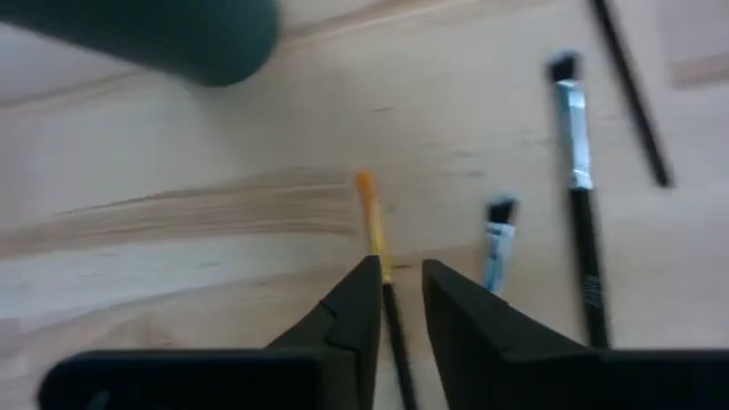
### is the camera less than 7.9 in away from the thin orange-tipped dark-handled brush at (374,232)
yes

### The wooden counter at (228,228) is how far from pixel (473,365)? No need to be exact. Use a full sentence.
Measured in 3D, the distance from pixel (473,365) to the wooden counter at (228,228) is 5 in.

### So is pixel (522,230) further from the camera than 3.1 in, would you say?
yes

